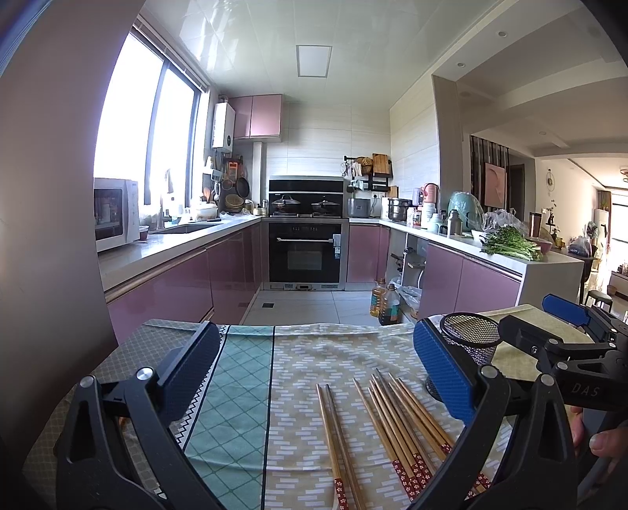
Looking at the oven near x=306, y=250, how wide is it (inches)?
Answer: 34.7 inches
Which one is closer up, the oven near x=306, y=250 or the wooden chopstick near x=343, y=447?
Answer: the wooden chopstick
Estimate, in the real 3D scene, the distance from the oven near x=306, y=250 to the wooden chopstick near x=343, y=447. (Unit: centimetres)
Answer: 232.3 centimetres
